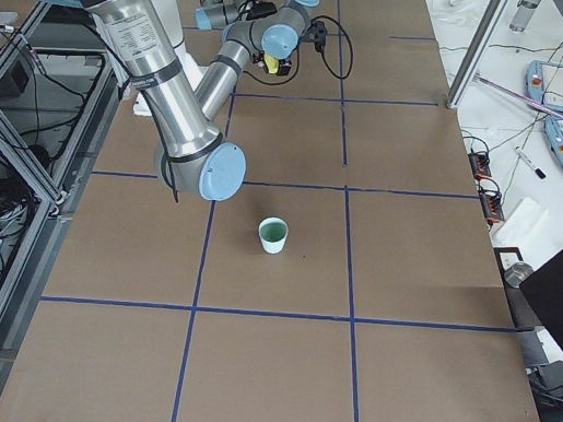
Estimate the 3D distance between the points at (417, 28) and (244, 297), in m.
1.38
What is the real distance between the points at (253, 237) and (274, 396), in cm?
40.9
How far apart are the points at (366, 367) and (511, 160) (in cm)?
96.7
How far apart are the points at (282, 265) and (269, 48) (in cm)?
55.4
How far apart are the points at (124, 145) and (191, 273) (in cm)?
53.4
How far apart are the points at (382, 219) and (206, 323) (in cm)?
57.3
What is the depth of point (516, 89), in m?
1.65
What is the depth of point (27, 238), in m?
1.95
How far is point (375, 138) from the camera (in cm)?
136.1
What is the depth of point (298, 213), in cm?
118.4
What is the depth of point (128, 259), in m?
1.10
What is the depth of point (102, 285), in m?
1.06
